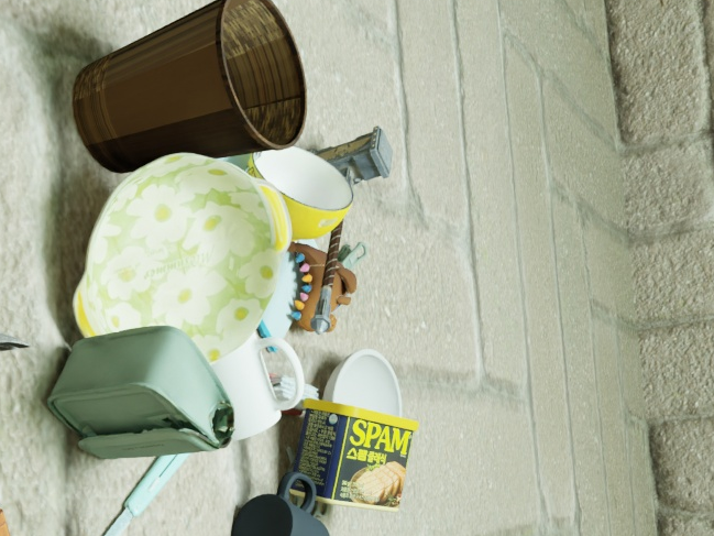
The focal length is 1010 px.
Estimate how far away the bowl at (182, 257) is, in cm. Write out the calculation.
Opposite edges: (189, 152), (142, 328)
Real size ≈ 15.8 cm
Size in pixels = √((189 − 142)² + (328 − 152)²) = 182 px
Distance from the camera = focal length × real size / size in pixels = 1010 × 15.8 / 182 = 87.7 cm
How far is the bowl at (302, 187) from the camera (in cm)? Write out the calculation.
Opposite edges: (272, 150), (326, 235)
Real size ≈ 10.7 cm
Size in pixels = √((326 − 272)² + (235 − 150)²) = 101 px
Distance from the camera = focal length × real size / size in pixels = 1010 × 10.7 / 101 = 107.0 cm
